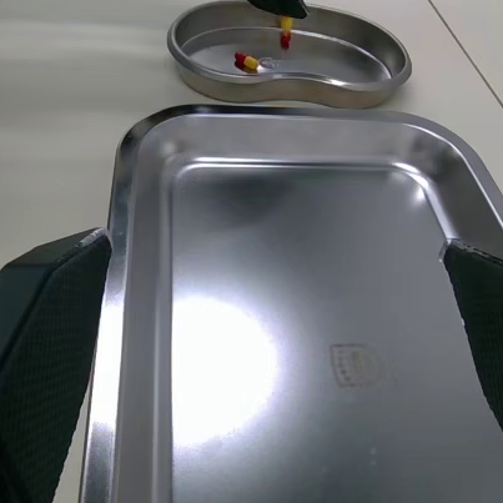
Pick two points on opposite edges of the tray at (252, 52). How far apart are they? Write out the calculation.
True size ~ 17.8 cm
Opposite edges: (168, 48), (410, 61)
Size in the image = sqrt((410 - 168)**2 + (61 - 48)**2) = 242 px
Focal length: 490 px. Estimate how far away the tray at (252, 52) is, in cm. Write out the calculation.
Distance from the camera = focal length * true size / size in the image = 490 * 17.8 / 242 = 36.0 cm
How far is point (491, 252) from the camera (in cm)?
8.9
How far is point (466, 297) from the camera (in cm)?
9.5
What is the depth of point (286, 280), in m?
0.249
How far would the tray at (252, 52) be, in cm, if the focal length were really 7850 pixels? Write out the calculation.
Distance from the camera = focal length * true size / size in the image = 7850 * 17.8 / 242 = 577.4 cm
